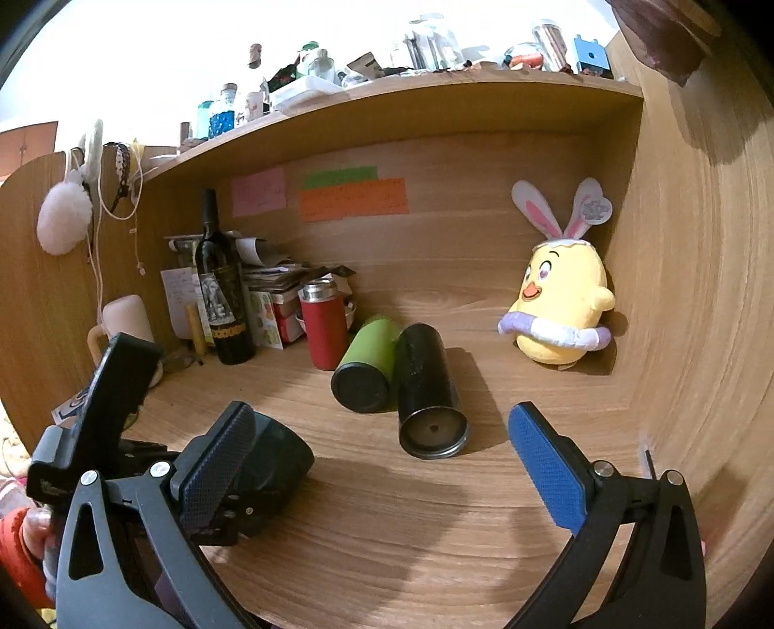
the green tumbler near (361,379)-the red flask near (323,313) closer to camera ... green tumbler
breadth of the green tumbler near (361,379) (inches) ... 2.3
